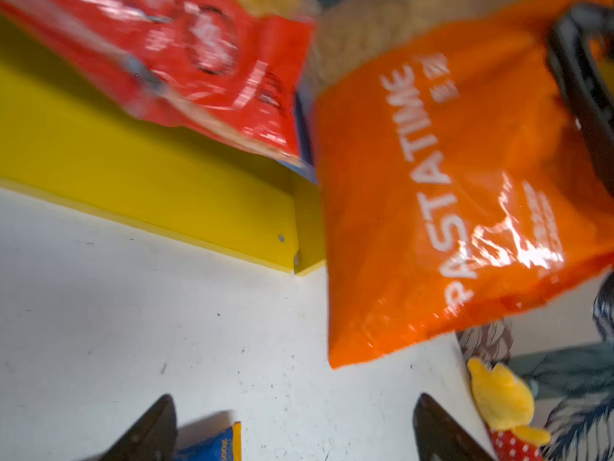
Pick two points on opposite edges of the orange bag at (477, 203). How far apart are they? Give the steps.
Physical span ≈ 14.9 cm
Edge pixels: (424, 36), (513, 313)
Span in the image = √((513 − 424)² + (313 − 36)²) = 291 px
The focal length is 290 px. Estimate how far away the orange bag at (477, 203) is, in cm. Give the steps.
Depth = focal length × physical span / span in the image = 290 × 14.9 / 291 = 14.8 cm
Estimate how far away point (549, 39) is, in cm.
13.6
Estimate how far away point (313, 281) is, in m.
0.386
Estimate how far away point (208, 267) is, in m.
0.283
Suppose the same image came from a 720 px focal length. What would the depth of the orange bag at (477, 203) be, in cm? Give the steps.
Depth = focal length × physical span / span in the image = 720 × 14.9 / 291 = 36.9 cm
